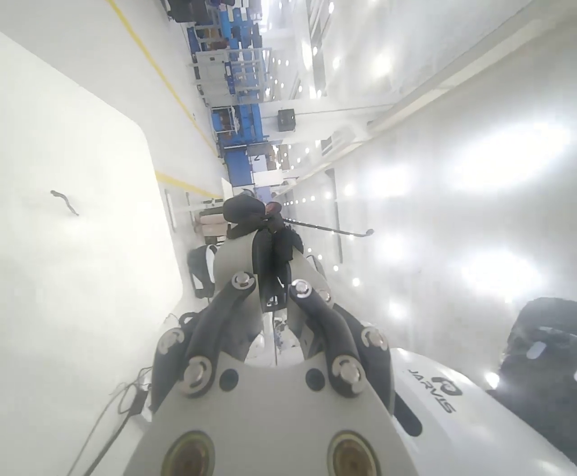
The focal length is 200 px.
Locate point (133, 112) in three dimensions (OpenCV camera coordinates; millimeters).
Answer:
(-1351, -1157, 1881)

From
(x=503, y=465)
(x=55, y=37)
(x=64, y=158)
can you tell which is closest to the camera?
(x=503, y=465)

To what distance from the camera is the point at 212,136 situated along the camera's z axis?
5668mm

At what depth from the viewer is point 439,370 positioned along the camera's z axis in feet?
1.070

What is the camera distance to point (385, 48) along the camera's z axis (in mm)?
5822

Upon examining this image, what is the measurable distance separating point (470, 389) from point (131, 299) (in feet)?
2.150

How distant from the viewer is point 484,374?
4824 millimetres

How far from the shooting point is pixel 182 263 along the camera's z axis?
2.401m

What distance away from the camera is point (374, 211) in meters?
7.116

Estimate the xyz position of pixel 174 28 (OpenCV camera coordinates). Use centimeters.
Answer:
(-185.9, -373.9, 361.4)

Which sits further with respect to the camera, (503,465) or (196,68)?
(196,68)

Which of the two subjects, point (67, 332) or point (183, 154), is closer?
point (67, 332)

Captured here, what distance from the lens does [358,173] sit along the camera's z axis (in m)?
7.720

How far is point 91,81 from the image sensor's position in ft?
4.622

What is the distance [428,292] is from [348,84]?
23.406ft

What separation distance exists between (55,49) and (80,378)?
1828mm

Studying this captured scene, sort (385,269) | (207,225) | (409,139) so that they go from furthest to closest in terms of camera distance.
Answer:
(385,269) → (409,139) → (207,225)

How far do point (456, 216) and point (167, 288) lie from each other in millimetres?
6520

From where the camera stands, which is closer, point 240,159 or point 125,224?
point 125,224

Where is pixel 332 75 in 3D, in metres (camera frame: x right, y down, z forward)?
(1.990, -5.763, 7.215)

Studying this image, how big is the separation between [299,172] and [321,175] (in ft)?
3.374

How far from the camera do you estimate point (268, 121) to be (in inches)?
263.41

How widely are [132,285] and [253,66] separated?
6738mm
